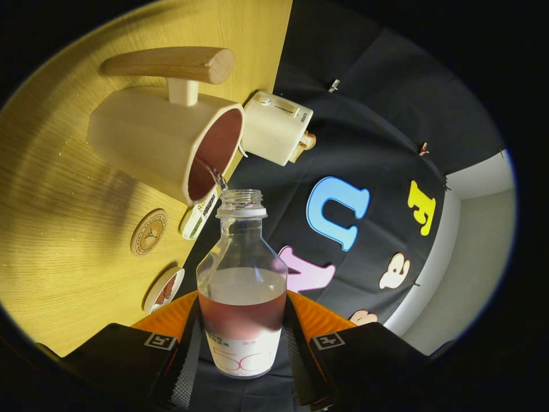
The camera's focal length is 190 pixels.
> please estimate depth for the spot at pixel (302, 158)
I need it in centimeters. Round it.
80 centimeters
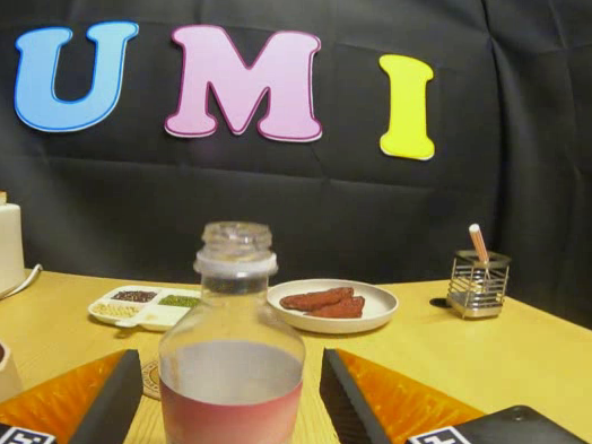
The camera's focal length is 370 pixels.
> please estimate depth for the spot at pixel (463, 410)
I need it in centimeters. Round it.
10 centimeters
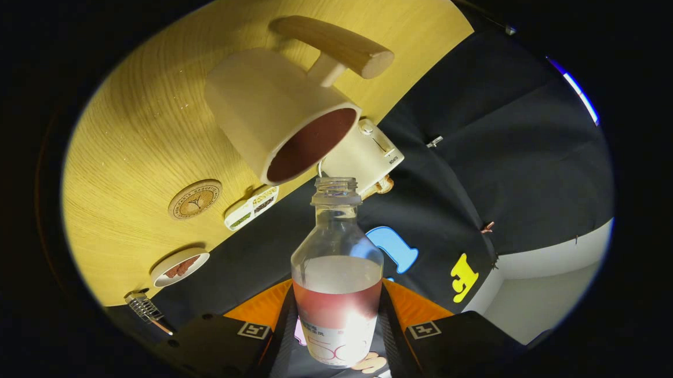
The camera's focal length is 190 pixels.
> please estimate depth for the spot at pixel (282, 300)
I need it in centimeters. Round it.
10 centimeters
